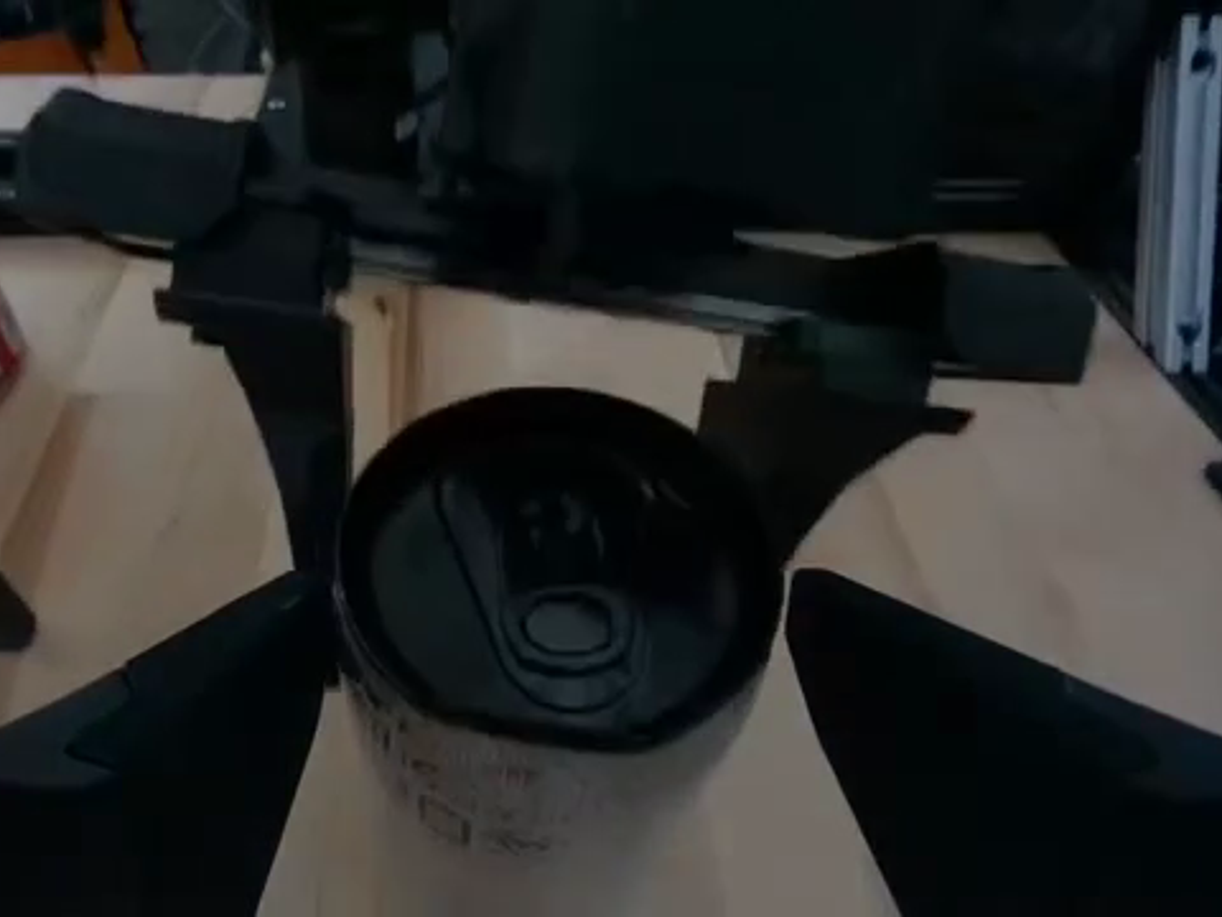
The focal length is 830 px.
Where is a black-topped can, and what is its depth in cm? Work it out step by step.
Position in the image: (558, 576)
Endpoints: (339, 624), (777, 624)
Apparent size = 777 - 339 = 438 px
True size ≈ 5.1 cm
Distance from the camera = focal length * true size / apparent size = 830 * 5.1 / 438 = 9.7 cm
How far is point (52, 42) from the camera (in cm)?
157.2
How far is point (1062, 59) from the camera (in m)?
0.387
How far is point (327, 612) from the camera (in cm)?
10.2
